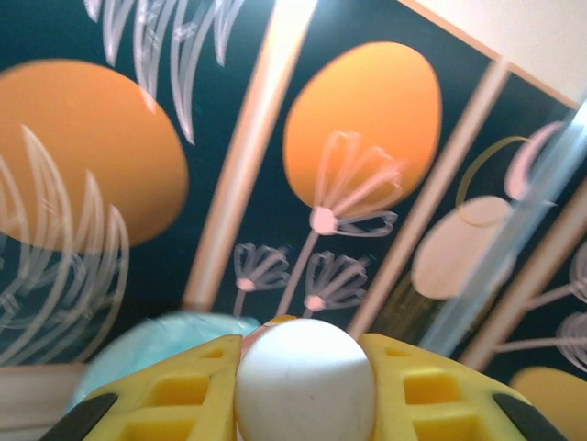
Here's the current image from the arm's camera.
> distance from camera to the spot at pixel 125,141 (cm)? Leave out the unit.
41.2
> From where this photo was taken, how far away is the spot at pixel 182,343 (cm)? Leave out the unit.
41.2
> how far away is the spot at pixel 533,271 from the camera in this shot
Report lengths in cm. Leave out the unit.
73.3
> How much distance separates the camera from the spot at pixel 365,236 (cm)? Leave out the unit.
63.0
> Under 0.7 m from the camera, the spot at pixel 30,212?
yes
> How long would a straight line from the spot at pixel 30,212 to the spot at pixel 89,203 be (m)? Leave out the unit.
0.061
